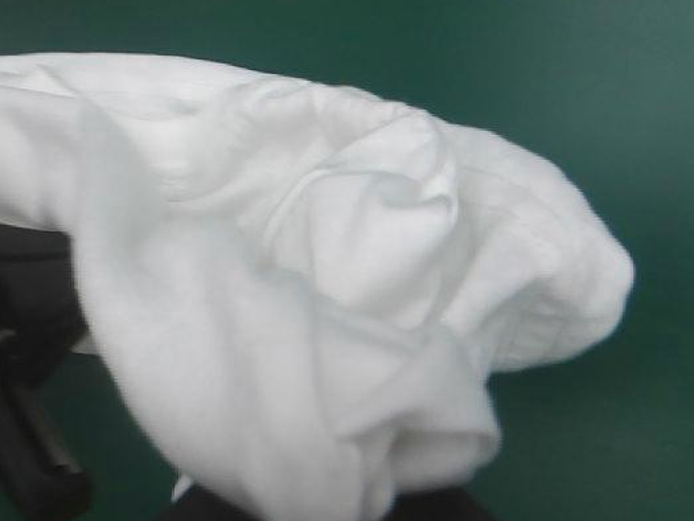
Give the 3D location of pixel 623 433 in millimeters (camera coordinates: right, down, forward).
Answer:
(84, 53, 207)

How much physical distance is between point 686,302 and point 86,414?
10.04 inches

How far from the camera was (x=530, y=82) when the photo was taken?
20.9 centimetres

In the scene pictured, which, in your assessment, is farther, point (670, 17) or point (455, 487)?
point (670, 17)

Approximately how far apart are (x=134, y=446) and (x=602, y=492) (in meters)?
0.196

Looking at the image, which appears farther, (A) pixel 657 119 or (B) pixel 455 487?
(A) pixel 657 119

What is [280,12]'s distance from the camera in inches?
9.61

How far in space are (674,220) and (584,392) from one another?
59 millimetres

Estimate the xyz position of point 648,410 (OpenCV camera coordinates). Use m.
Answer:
(0.090, 0.045, 0.203)

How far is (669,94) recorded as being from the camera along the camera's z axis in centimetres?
19.3

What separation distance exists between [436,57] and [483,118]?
2.6 cm

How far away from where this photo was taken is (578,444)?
0.698ft

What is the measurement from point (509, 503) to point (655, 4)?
0.531ft

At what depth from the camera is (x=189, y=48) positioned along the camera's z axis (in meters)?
0.265

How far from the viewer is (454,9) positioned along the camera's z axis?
0.716 feet

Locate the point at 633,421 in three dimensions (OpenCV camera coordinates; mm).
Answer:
(87, 49, 205)

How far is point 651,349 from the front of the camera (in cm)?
20.1

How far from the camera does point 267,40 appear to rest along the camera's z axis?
0.811ft

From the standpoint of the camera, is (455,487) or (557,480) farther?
(557,480)

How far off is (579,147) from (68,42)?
230 mm

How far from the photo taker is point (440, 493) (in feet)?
0.268
